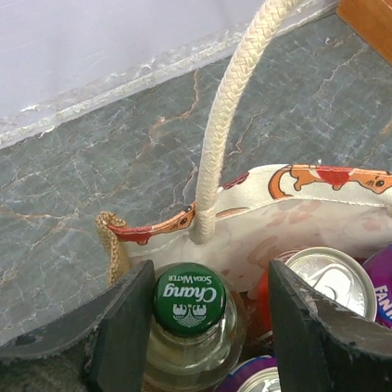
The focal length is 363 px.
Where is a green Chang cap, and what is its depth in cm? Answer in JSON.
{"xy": [189, 298], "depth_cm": 12.9}
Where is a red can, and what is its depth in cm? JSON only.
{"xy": [333, 279], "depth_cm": 19.1}
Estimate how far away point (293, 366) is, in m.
0.099
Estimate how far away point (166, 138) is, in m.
0.352
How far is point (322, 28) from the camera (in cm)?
42.8
